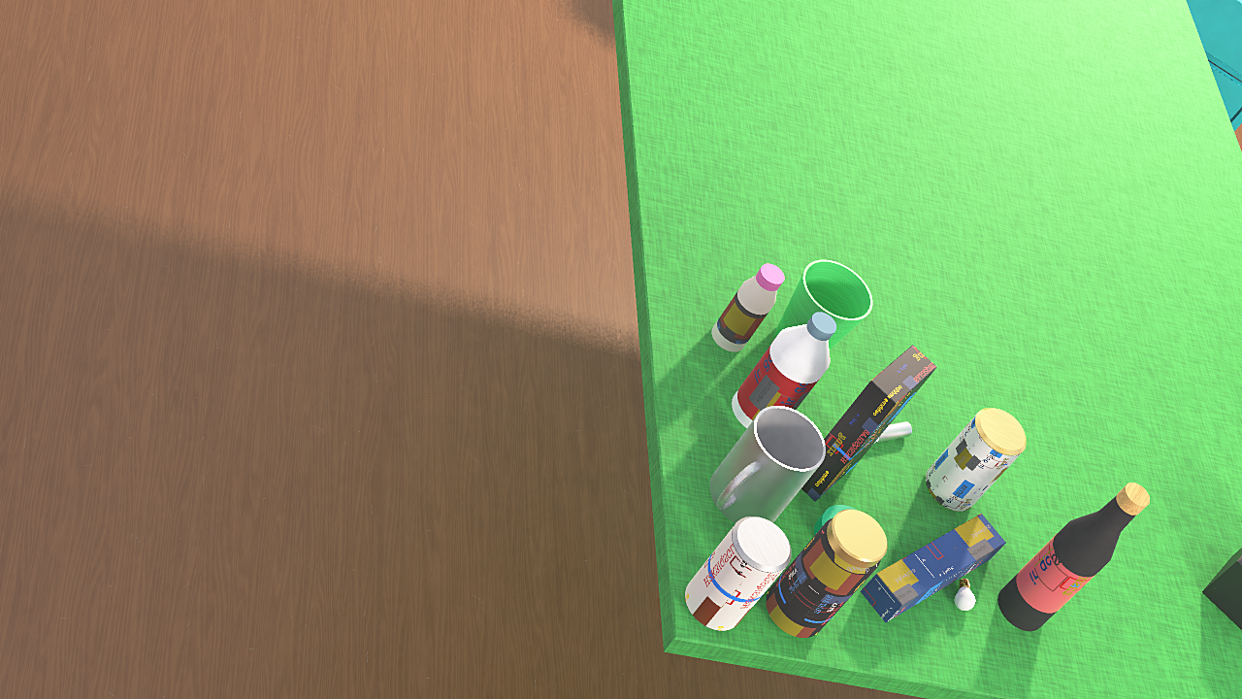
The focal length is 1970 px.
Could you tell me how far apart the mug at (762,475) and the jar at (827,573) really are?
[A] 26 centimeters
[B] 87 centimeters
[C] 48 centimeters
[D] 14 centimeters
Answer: [D]
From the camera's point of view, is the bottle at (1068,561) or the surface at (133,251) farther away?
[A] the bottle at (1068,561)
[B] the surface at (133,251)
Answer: [B]
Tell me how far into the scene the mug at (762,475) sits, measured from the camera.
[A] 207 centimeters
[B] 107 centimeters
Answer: [A]
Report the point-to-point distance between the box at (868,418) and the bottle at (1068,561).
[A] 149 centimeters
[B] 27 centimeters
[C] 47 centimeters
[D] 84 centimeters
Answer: [B]
